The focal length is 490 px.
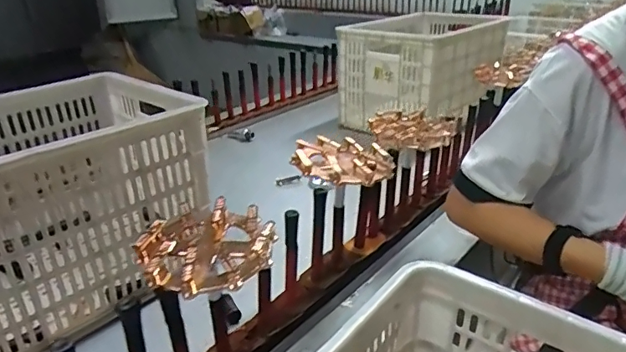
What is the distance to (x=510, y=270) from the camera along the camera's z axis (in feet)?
3.186

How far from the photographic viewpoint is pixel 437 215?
0.869 meters

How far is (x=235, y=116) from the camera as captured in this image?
1310mm

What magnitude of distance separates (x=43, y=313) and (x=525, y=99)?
0.647 metres

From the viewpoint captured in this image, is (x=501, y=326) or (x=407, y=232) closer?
(x=501, y=326)

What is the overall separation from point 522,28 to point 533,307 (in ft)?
5.502

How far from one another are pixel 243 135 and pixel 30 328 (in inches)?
28.85

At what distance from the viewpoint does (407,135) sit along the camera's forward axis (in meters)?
0.751

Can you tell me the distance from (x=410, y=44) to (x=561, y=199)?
1.684 ft

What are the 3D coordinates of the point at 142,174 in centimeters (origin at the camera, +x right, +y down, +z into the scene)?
(-21.9, -0.2, 62.7)

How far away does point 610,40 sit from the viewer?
571 mm

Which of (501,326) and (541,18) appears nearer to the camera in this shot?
(501,326)

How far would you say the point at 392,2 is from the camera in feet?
9.105

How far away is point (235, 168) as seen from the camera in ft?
4.451

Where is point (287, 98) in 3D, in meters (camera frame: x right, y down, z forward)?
(-0.075, -0.227, 1.429)

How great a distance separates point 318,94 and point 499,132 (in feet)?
3.088

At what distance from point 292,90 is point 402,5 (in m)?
1.618

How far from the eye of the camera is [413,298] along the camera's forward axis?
0.590 m

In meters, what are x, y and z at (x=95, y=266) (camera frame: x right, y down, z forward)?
(-0.312, 0.130, 0.700)

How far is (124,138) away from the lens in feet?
1.897

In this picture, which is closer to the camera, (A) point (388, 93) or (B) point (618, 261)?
(B) point (618, 261)

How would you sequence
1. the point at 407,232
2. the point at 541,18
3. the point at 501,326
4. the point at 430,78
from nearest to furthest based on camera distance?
the point at 501,326 → the point at 407,232 → the point at 430,78 → the point at 541,18

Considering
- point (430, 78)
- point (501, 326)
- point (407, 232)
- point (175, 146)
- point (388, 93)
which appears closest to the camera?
point (501, 326)
